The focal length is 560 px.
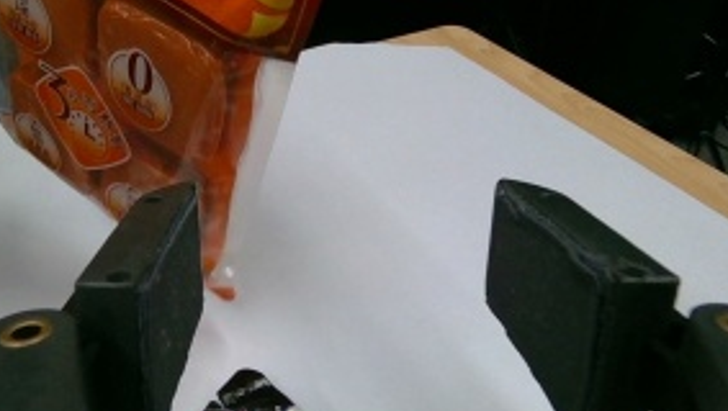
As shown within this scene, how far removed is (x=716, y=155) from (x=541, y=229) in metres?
1.796

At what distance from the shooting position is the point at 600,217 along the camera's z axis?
41.5 cm

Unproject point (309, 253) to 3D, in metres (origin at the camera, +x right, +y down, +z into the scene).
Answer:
(-0.037, 0.032, 0.373)

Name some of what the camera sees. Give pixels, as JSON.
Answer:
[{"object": "orange packet", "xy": [127, 29]}]

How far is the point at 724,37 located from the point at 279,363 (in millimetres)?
1743

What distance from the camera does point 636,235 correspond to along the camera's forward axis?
402mm

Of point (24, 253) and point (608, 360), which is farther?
point (24, 253)

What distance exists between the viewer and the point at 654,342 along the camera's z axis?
7.5 cm

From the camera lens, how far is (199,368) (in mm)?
303

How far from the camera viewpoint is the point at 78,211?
39.0 cm

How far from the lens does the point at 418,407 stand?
0.295 meters

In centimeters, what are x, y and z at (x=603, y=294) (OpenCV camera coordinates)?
(3.0, 1.1, 7.4)

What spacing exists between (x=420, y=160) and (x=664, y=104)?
1.378m

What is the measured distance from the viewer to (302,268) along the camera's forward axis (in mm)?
363

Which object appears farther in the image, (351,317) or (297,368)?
(351,317)

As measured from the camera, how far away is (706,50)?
5.228 feet

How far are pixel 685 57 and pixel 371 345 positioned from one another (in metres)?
1.504

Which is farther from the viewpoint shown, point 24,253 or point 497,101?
point 497,101
